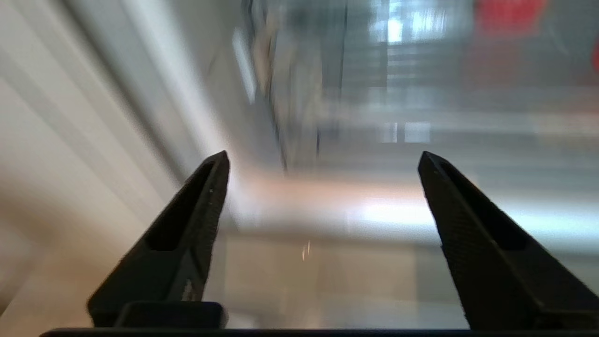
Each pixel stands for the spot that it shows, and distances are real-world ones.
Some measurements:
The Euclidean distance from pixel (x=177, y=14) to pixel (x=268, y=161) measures 12.4 centimeters.
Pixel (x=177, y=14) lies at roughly 15.9 centimeters from the camera.
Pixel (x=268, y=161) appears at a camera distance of 24.9 centimeters.
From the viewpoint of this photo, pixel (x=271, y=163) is 25.0 centimeters away.
